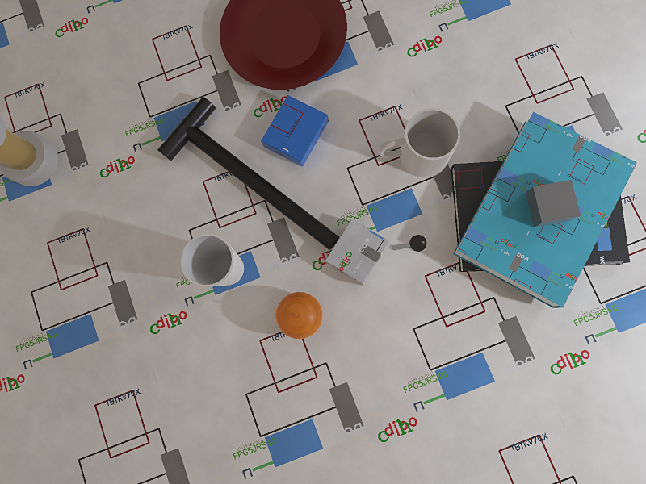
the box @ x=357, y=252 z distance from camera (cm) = 74.7
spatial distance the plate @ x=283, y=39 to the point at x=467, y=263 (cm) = 45.9
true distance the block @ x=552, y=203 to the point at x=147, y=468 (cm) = 67.8
